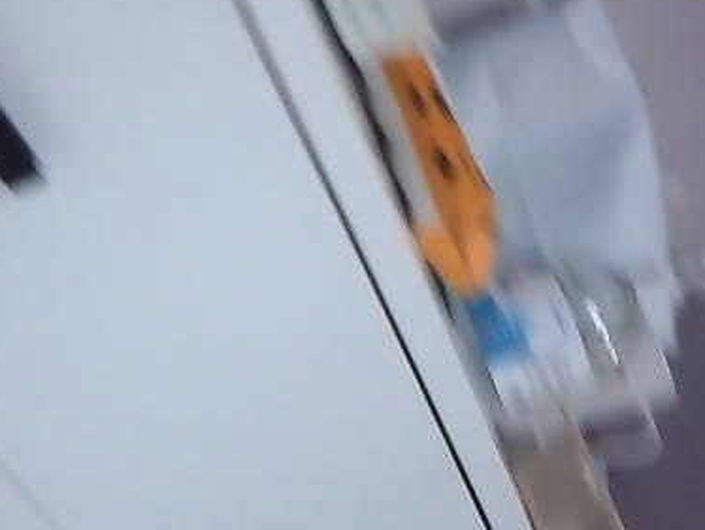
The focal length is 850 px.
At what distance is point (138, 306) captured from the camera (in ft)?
1.126

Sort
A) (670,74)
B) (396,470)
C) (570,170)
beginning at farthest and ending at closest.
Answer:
1. (670,74)
2. (570,170)
3. (396,470)

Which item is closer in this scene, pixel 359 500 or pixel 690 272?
pixel 359 500

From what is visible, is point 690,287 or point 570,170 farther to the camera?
point 690,287

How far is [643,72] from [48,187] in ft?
3.021

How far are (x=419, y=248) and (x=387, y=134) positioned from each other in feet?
0.211

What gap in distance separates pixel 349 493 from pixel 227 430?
0.075m

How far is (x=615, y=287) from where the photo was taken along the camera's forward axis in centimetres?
53.9

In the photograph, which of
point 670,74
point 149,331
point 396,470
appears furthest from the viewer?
point 670,74

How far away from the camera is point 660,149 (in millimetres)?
1142

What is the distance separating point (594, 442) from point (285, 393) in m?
0.336

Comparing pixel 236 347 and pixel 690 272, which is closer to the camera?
pixel 236 347

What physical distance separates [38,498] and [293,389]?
0.450ft

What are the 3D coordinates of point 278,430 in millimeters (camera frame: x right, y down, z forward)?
(-34, 77, 393)

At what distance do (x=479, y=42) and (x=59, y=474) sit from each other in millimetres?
441

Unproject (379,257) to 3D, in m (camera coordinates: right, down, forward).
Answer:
(0.011, -0.003, 0.345)

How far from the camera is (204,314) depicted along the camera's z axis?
35.0cm

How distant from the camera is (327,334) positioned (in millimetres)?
365

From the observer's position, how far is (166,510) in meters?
0.414

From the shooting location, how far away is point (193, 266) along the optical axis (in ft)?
1.103

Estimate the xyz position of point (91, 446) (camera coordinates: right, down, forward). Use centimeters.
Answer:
(-12.0, 8.3, 38.4)

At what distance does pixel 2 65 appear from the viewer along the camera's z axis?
280 millimetres

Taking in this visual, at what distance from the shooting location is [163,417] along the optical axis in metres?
0.379
